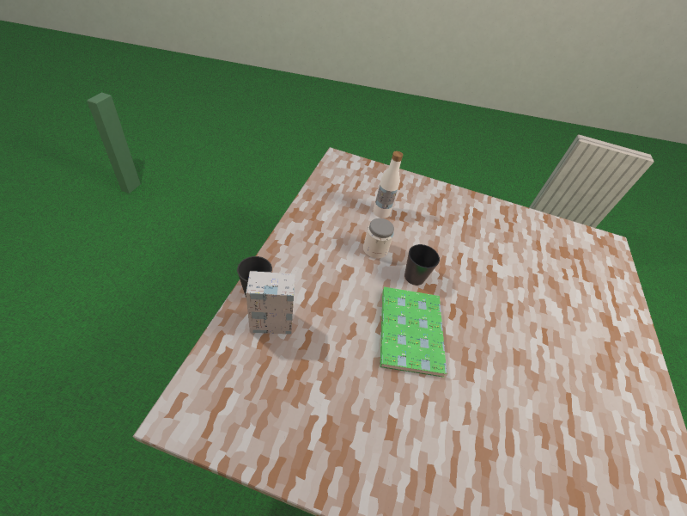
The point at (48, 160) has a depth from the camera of 83 inches.
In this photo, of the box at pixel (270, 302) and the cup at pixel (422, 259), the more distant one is the cup.
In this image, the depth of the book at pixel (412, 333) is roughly 37 inches.
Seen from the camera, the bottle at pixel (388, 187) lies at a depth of 46 inches.
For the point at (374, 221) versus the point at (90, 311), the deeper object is the point at (90, 311).
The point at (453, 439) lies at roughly 32 inches from the camera.
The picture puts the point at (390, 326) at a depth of 37 inches.
